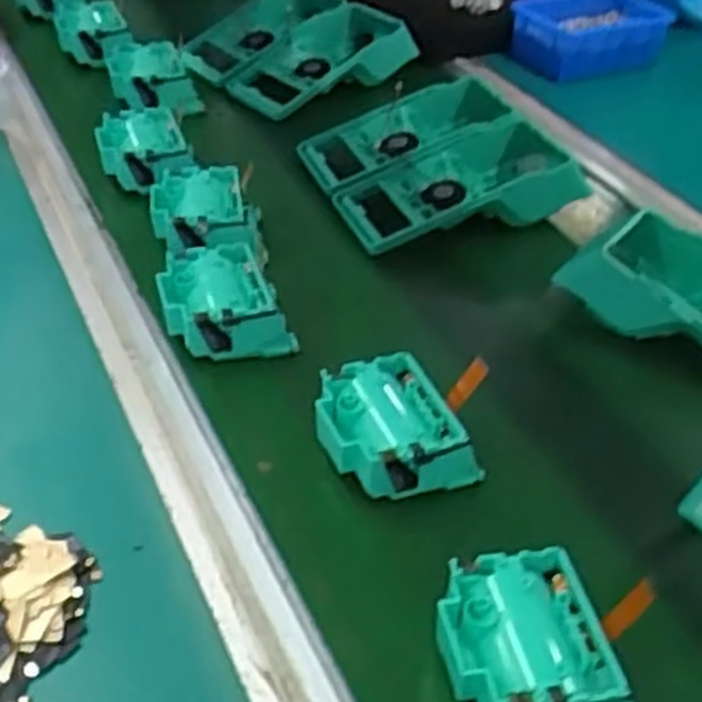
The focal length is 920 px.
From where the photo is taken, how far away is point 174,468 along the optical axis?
49.2 cm

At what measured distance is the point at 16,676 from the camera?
39.0 cm

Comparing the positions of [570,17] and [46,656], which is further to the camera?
[570,17]

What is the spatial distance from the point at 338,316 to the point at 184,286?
0.436 ft

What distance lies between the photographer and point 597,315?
0.623 metres

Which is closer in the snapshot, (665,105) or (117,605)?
(117,605)

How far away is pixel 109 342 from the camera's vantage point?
57.4cm

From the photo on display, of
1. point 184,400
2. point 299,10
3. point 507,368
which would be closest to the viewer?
point 184,400

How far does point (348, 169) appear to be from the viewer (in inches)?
30.44

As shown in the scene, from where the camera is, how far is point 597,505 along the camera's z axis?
0.522m

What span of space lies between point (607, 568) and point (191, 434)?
0.764ft

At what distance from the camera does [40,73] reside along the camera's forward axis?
3.241 ft

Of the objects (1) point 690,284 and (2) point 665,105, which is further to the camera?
(2) point 665,105

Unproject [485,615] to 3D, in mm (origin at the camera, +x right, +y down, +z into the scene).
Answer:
(58, 115, 404)

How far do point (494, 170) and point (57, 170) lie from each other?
36.2 cm

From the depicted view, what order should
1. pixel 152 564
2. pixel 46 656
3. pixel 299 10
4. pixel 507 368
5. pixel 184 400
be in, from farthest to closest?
pixel 299 10 → pixel 507 368 → pixel 184 400 → pixel 152 564 → pixel 46 656

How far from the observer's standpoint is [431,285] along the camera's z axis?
2.249 feet

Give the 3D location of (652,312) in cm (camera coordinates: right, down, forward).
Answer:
(19.1, -2.4, 60.1)

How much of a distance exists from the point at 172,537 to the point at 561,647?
0.630ft

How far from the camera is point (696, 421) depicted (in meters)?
0.577

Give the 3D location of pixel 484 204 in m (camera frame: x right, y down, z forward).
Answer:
(0.097, -0.108, 0.688)

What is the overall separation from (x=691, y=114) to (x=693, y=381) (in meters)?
0.603

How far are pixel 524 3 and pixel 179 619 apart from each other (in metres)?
0.826
